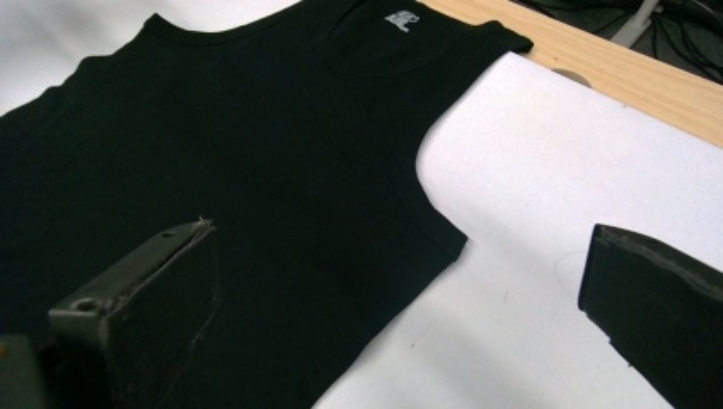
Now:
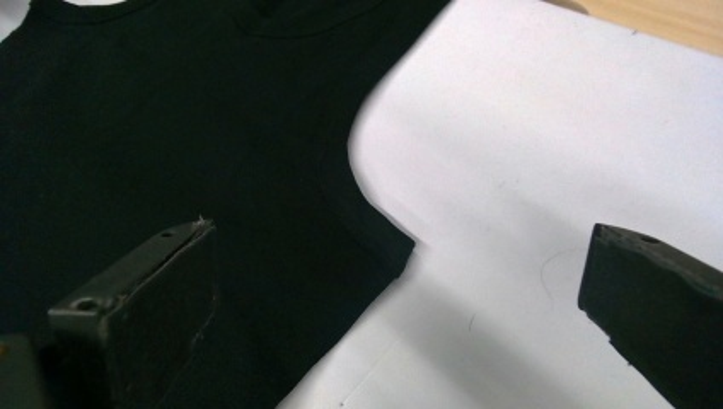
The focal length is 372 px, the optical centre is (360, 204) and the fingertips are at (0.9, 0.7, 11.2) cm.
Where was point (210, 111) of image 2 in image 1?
[305, 127]
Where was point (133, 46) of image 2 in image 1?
[235, 69]
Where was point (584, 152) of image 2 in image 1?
[587, 187]
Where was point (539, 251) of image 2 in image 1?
[554, 252]
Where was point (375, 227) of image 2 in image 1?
[438, 224]
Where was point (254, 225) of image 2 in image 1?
[345, 216]
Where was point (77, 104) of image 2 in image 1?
[190, 110]
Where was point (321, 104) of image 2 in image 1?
[394, 131]
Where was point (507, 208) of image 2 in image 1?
[531, 221]
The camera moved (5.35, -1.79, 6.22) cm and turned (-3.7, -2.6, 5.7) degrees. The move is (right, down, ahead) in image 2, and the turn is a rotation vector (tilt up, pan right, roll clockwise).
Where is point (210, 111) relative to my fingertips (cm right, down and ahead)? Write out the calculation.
In image 1: (305, 127)
Lens distortion: small
With the camera's turn undone = (305, 127) rotated by (3.7, 2.6, -5.7) degrees = (313, 107)
Shift in x = 313 − 210 = 103 px
Pixels from centre = 313 − 360 = -47 px
Depth = (focal length × move right − pixels from centre × move ahead) ÷ shift = (372 × 5.35 − (-47) × 6.22) ÷ 103 = (1990.2 − (-292.34)) ÷ 103 = 2282.54 ÷ 103 = 22.2 cm
Right of the camera = (x − centre x) × depth ÷ focal length = (210 − 360) × 22.2 ÷ 372 = -9.0 cm
Down from the camera = (y − centre y) × depth ÷ focal length = (111 − 204) × 22.2 ÷ 372 = -5.5 cm
Offset = (right, down, depth) − fingertips = (-9.0, -5.5, 22.2) − (0.9, 0.7, 11.2) = (-9.9, -6.2, 11.0) cm
Would closing now pinch that exact spot? no
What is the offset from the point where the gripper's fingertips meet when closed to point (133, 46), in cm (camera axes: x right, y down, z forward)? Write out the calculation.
In image 1: (235, 69)
Lens distortion: small
With the camera's turn undone = (235, 69) rotated by (3.7, 2.6, -5.7) degrees = (237, 56)
Shift in x = 237 − 133 = 104 px
Pixels from centre = 237 − 360 = -123 px
Depth = (focal length × move right − pixels from centre × move ahead) ÷ shift = (372 × 5.35 − (-123) × 6.22) ÷ 104 = (1990.2 − (-765.06)) ÷ 104 = 2755.26 ÷ 104 = 26.5 cm
Right of the camera ≈ -16.4 cm
Down from the camera ≈ -11.4 cm
Offset = (right, down, depth) − fingertips = (-16.4, -11.4, 26.5) − (0.9, 0.7, 11.2) = (-17.3, -12.1, 15.3) cm
Would closing now pinch that exact spot? no
